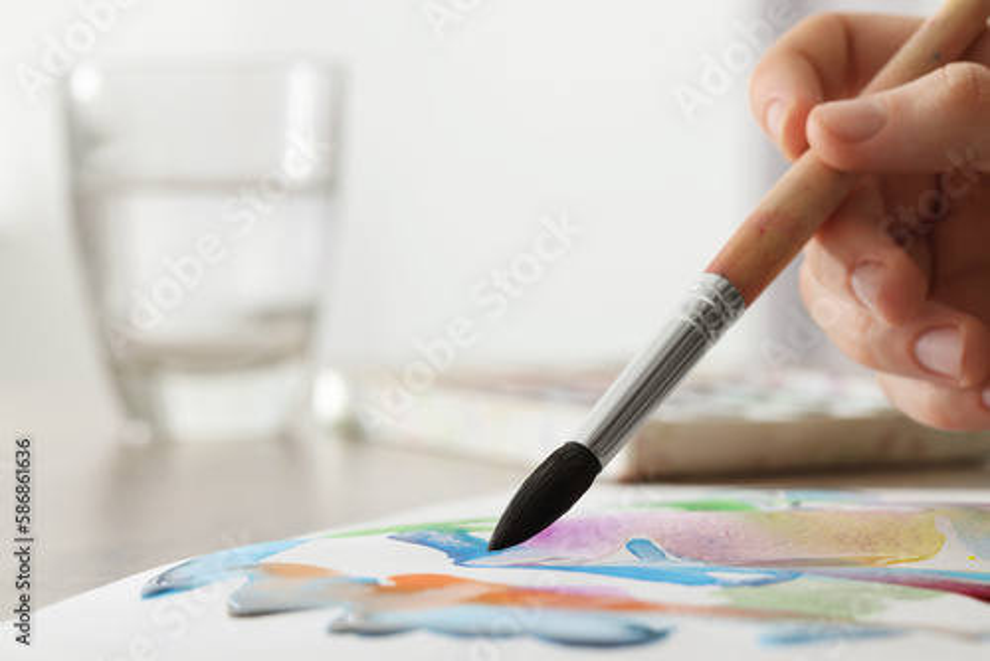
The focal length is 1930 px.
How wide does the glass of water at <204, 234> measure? I'd put it at 6.1 centimeters.
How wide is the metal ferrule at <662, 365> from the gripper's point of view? Looks like 0.8 centimeters.
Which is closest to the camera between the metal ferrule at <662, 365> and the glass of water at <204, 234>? Closer: the metal ferrule
